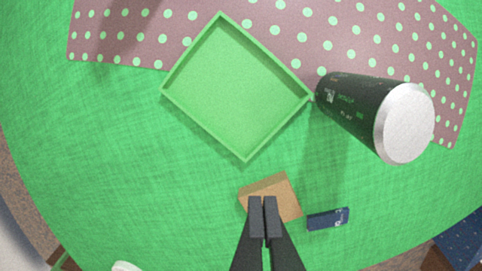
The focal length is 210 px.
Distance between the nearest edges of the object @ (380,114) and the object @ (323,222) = 14.1 centimeters
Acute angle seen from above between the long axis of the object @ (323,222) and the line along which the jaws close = 12 deg
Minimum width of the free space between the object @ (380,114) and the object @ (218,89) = 0.5 centimeters
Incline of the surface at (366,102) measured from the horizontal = 90 deg
